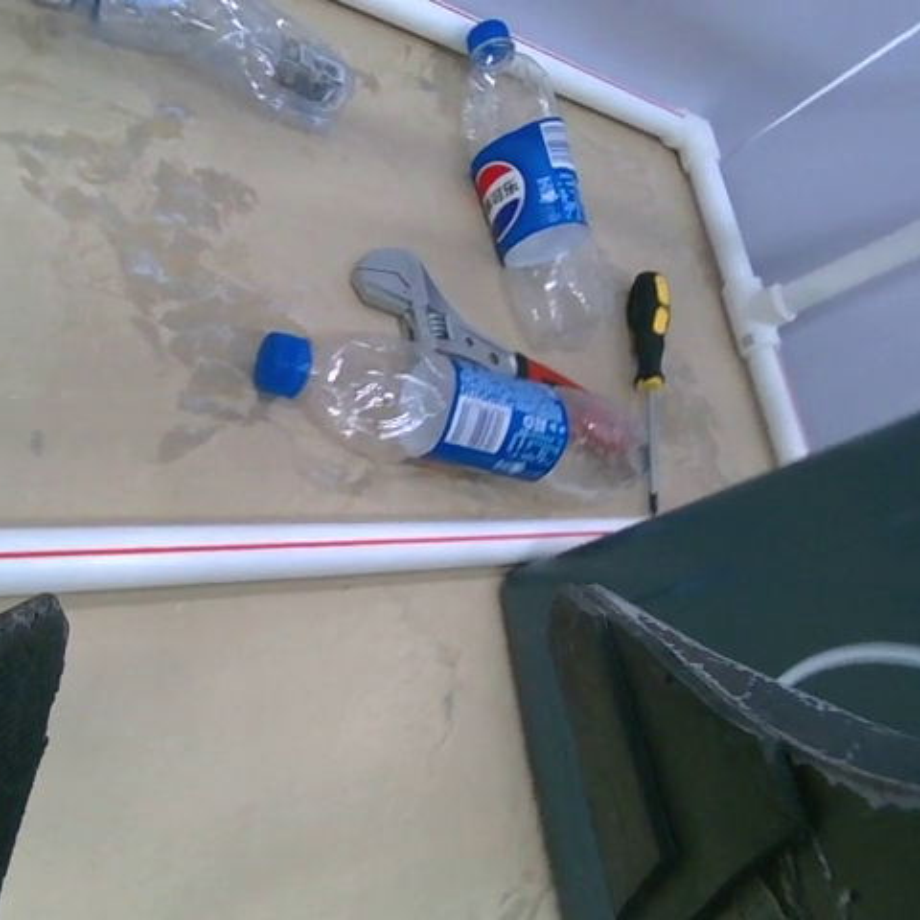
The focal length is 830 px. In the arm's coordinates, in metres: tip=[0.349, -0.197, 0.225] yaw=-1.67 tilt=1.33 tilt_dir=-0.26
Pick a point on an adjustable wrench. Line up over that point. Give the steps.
Adjustable wrench: pixel (413, 307)
Going straight down, the gripper lands at: (28, 730)
Gap right in the image ~ 0.167 m
Gap up in the image ~ 0.247 m
Image right, in the arm's axes = (cos(yaw), sin(yaw)) = (cos(-1.67), sin(-1.67)) = (-0.099, -0.995)
Image up, in the arm's axes = (-sin(yaw), cos(yaw)) = (0.995, -0.099)
Move = gap right * image right + gap up * image up = 0.167 * (-0.099, -0.995) + 0.247 * (0.995, -0.099) = (0.229, -0.191) m
New position = tip + move = (0.349, -0.197) + (0.229, -0.191) = (0.578, -0.388) m
Length of the move = sqrt(0.229**2 + (-0.191)**2) = 0.298 m
Lined up before moving (within 0.02 m)? 0.298 >= 0.02, so no
